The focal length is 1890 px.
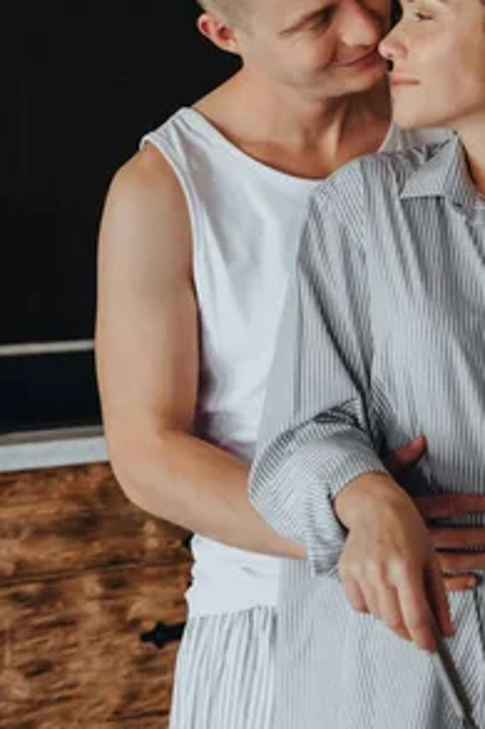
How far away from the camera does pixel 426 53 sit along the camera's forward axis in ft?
5.76

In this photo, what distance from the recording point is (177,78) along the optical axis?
136 inches

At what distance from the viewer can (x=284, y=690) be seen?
1817mm

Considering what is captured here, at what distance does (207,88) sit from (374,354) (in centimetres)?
181

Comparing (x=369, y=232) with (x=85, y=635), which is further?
(x=85, y=635)

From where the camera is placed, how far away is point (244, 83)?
7.23 ft

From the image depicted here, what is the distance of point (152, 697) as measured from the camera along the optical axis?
295 centimetres

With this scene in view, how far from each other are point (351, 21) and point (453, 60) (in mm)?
355

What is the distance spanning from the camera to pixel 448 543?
167 centimetres

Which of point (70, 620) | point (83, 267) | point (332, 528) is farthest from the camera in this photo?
point (83, 267)

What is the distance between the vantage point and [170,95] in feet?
11.4

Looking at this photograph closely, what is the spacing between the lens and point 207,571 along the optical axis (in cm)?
216

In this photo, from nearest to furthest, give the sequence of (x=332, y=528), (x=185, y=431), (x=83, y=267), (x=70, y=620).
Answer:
(x=332, y=528) < (x=185, y=431) < (x=70, y=620) < (x=83, y=267)

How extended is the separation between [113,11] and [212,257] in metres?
1.41

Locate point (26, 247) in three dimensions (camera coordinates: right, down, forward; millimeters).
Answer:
(-392, -212, 3420)

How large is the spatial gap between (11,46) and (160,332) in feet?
4.63

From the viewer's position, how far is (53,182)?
11.2ft

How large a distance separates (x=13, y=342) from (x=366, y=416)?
5.90 ft

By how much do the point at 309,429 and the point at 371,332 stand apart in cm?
12

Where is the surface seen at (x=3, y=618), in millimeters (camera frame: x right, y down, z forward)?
(-356, 377, 2841)

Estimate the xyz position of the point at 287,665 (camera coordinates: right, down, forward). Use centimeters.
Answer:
(4, 29, 182)

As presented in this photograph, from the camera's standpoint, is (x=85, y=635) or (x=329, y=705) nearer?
(x=329, y=705)

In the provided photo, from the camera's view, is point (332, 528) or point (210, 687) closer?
point (332, 528)
